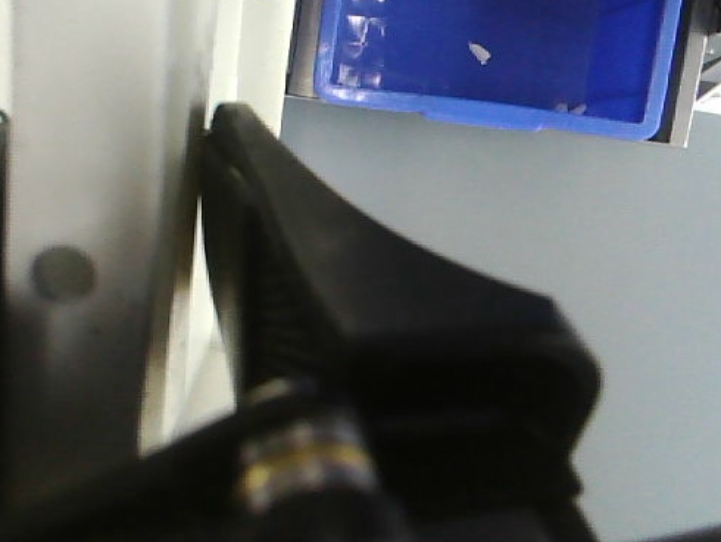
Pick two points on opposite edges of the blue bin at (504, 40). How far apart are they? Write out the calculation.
Physical size ~ 40.9 cm
Edge pixels: (323, 16), (670, 62)
Apparent size = sqrt((670 - 323)**2 + (62 - 16)**2) = 350 px
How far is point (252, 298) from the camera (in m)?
0.092
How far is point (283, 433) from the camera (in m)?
0.057
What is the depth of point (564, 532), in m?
0.061
